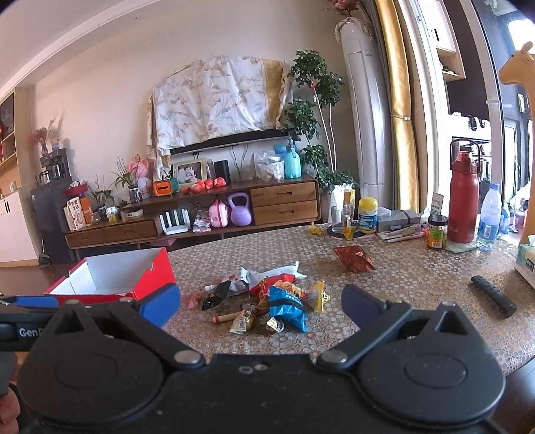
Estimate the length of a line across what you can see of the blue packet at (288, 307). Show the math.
True size ≈ 4.7 cm
Endpoints: (282, 320), (294, 295)
Apparent size = √((294 - 282)² + (320 - 295)²) = 28 px
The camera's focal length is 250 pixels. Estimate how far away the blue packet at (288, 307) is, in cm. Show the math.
Depth = focal length × true size / apparent size = 250 × 4.7 / 28 = 42.0 cm
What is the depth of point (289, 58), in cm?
176.1
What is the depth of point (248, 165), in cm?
217.0
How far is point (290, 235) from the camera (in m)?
0.824
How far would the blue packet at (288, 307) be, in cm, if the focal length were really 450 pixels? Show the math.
Depth = focal length × true size / apparent size = 450 × 4.7 / 28 = 75.5 cm
